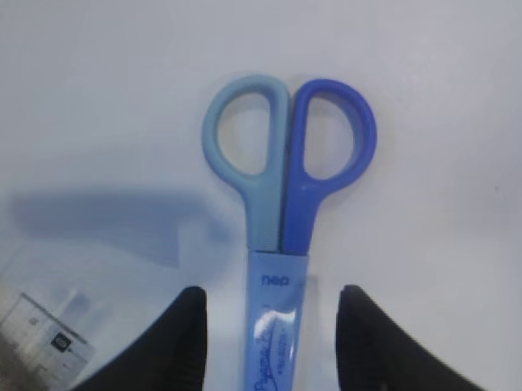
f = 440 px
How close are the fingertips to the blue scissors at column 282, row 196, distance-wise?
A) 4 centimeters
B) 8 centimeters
A) 4 centimeters

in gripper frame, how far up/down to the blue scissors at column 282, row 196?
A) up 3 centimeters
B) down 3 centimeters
A) up 3 centimeters

